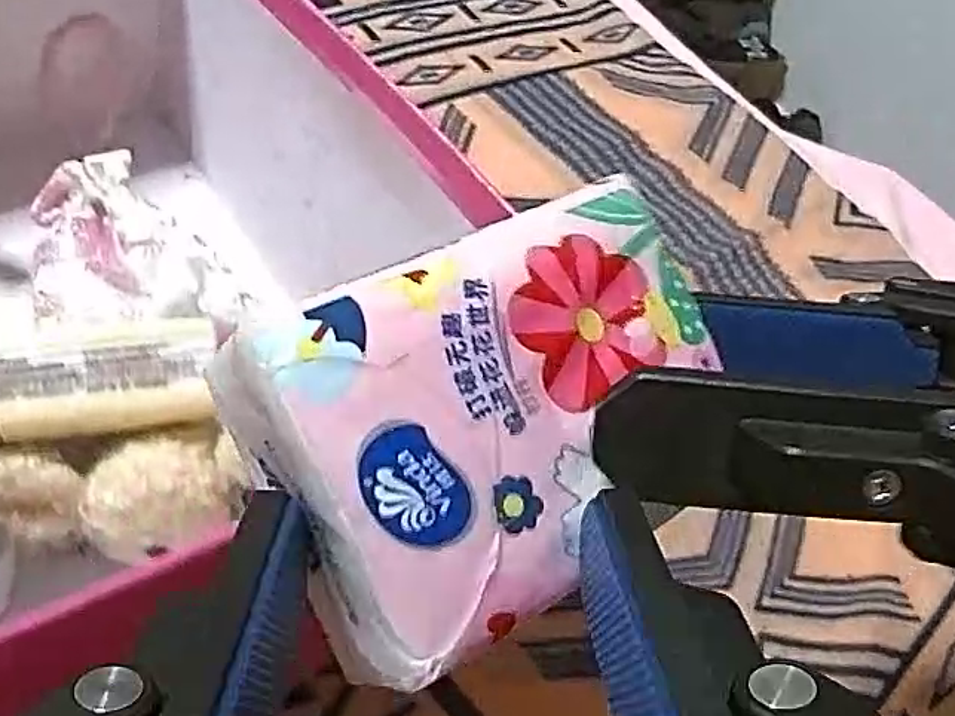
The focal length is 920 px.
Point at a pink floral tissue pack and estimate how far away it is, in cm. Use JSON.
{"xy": [421, 406], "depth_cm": 11.7}
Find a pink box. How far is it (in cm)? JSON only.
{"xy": [337, 184], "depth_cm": 26.6}
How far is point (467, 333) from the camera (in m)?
0.12
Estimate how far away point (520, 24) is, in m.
0.50
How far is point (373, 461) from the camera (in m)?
0.11
